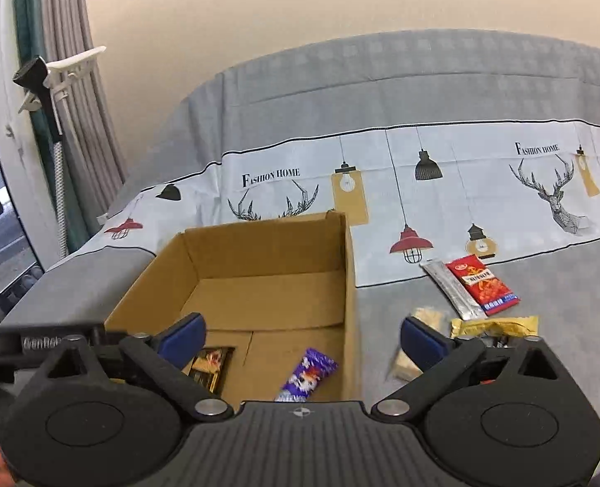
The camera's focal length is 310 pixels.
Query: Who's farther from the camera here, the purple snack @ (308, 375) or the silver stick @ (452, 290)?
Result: the silver stick
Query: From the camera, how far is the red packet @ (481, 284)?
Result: approximately 41.6 centimeters
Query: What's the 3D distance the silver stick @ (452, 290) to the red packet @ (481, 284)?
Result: approximately 5.0 centimeters
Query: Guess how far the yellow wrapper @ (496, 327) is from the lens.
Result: approximately 31.9 centimeters
